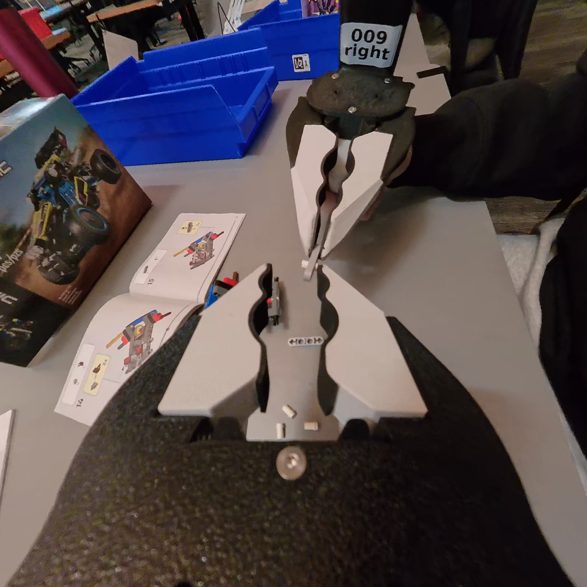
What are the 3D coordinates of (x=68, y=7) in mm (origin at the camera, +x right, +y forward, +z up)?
(-2734, 2994, 3477)

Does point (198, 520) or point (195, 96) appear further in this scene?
point (195, 96)

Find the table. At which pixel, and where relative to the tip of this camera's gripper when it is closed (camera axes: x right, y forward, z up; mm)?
[412,286], offset (109, 73, -8)

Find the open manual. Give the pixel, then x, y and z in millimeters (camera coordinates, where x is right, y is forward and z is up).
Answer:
(178,276), at (-133, 283, 20)

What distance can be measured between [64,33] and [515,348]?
2.503 meters

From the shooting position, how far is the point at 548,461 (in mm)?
148

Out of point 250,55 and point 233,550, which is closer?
point 233,550

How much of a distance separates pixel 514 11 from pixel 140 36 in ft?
10.496

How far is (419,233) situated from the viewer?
255mm

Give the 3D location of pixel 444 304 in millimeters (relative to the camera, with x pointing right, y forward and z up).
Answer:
(130, 211, -9)

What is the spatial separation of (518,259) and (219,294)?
33.6 centimetres

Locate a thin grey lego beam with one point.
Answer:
(313, 263)

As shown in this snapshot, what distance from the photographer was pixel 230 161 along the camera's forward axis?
405 mm

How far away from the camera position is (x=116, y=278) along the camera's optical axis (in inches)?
12.18

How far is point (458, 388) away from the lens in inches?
2.72

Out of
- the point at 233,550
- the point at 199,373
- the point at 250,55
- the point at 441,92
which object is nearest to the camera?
the point at 233,550

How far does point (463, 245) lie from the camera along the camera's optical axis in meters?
0.238

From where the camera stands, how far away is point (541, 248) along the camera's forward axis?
10.56 inches

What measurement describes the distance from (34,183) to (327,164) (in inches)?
11.41

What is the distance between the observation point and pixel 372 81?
0.611 feet
